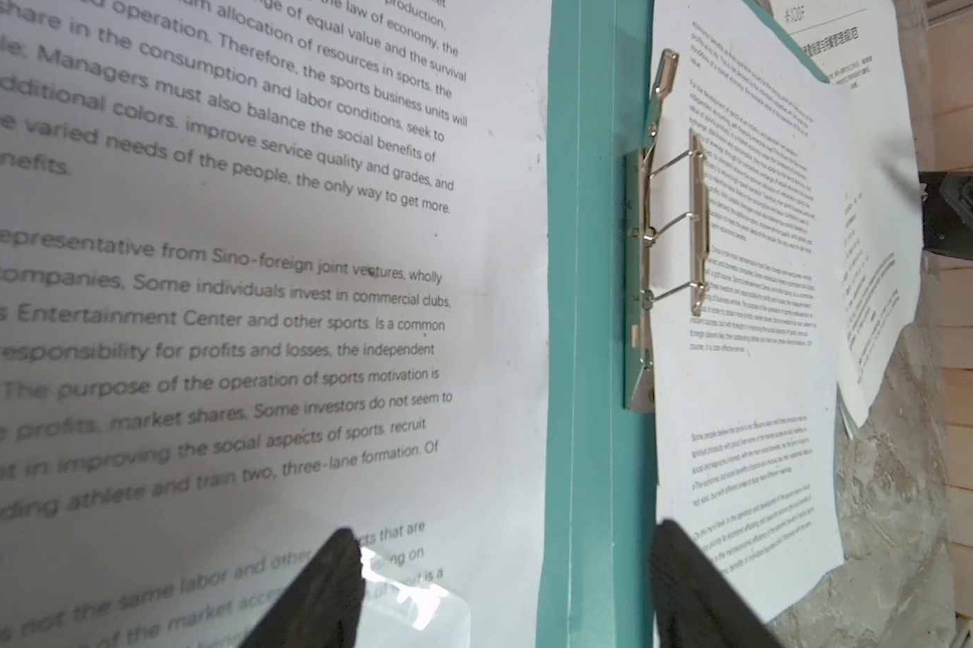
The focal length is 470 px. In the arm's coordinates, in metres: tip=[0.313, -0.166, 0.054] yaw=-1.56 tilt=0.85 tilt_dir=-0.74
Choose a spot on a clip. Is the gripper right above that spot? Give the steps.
Clip: pixel (642, 231)
Spot straight below the gripper: (407, 499)
Gap right in the image ≈ 0.095 m
Gap up in the image ≈ 0.078 m
Image right, in the arm's axes = (cos(yaw), sin(yaw)) = (cos(-1.56), sin(-1.56)) = (0.011, -1.000)
Image up, in the arm's axes = (-sin(yaw), cos(yaw)) = (1.000, 0.011)
Move = gap right · image right + gap up · image up = 0.095 · (0.011, -1.000) + 0.078 · (1.000, 0.011) = (0.079, -0.094) m
Target = tip + move = (0.313, -0.166) + (0.079, -0.094) = (0.392, -0.260) m
Length of the move = √(0.079² + (-0.094)²) = 0.123 m
Lined up (within 0.02 m)? 0.123 ≥ 0.02, so no
